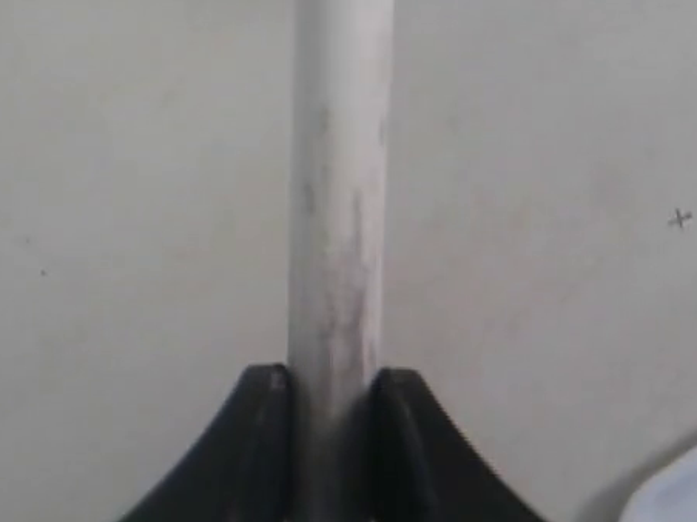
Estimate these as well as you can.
**Question:** Find the depth of the spot at pixel [301, 462]. In mm, please. Reply in plain English.
**Answer:** The image puts the spot at pixel [301, 462] at a depth of 109 mm.

**Question:** Distance of the spot at pixel [287, 36] from the lens? In mm, please. Reply in plain English.
**Answer:** From the lens, the spot at pixel [287, 36] is about 324 mm away.

**Question:** Who's closer to the camera, the spot at pixel [397, 518] or the spot at pixel [430, 265]? Reply in plain English.
**Answer:** When the spot at pixel [397, 518] and the spot at pixel [430, 265] are compared by distance to the camera, the closer is the spot at pixel [397, 518].

